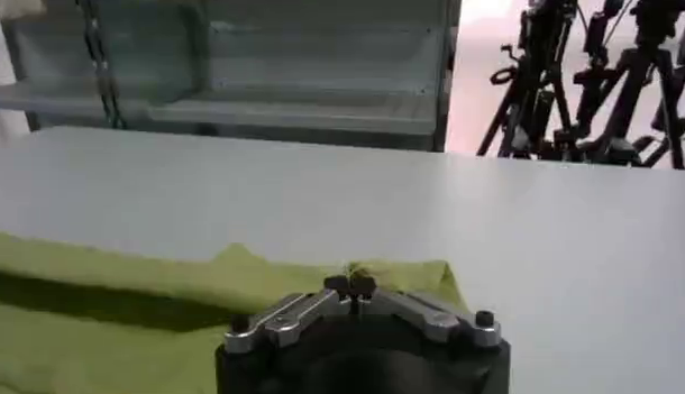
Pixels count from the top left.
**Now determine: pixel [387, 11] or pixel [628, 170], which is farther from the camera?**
pixel [387, 11]

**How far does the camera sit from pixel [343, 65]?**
133.7 cm

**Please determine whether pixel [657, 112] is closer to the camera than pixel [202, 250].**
no

